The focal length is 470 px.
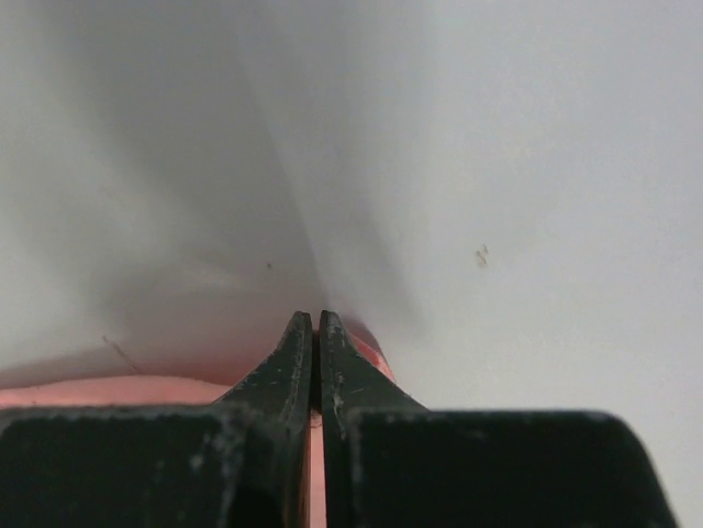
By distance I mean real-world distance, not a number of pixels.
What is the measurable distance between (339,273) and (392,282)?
0.055ft

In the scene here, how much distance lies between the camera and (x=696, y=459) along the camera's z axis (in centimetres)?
18.4

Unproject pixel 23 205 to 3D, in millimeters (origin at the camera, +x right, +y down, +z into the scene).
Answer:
(-105, -19, 144)

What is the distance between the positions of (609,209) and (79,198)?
155 millimetres

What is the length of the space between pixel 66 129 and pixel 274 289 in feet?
0.254

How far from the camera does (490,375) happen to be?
16.9 cm

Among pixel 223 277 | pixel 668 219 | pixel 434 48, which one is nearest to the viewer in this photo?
pixel 434 48

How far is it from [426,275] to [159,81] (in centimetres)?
9.4

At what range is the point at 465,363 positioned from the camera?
166 millimetres

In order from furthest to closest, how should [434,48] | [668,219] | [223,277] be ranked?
[223,277] → [668,219] → [434,48]

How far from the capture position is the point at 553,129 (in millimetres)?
121

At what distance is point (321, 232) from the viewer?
142 mm

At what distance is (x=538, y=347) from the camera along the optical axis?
0.160m

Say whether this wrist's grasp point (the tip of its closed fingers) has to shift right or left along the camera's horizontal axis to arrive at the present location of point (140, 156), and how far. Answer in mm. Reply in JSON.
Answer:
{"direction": "left", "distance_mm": 50}

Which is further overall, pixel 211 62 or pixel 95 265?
pixel 95 265

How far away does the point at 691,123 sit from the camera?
0.390 ft

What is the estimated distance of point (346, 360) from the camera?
10.0cm

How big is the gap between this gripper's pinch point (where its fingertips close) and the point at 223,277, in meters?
0.034

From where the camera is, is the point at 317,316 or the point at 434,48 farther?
the point at 317,316

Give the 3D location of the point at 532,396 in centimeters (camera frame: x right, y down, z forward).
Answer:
(6.4, 4.7, 17.3)

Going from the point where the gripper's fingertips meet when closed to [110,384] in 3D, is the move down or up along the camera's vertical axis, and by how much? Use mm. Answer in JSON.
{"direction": "down", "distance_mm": 31}

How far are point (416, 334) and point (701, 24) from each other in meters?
0.107

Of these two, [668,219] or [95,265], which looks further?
[95,265]

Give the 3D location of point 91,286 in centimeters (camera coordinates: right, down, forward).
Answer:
(-9.2, 0.8, 16.0)

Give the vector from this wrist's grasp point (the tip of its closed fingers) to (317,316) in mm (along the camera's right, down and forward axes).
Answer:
(-1, 0, 11)

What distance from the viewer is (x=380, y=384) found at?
88mm

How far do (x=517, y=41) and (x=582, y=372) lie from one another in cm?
11.0
